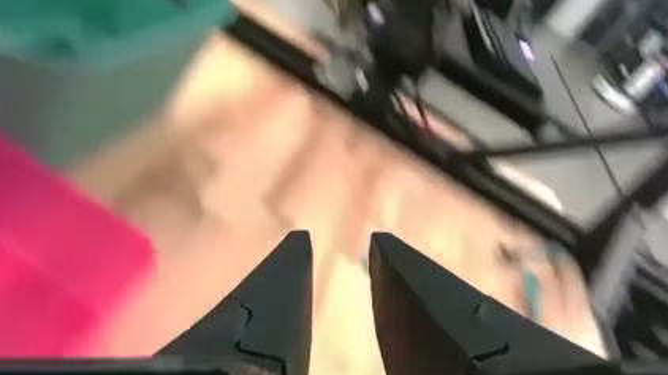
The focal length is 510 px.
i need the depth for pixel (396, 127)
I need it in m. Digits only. 0.710
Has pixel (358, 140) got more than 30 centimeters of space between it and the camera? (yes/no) Yes
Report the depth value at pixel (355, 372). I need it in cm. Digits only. 38.3
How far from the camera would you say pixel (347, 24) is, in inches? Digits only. 142.0
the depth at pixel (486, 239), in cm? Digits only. 64.4
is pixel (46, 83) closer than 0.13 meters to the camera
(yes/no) No
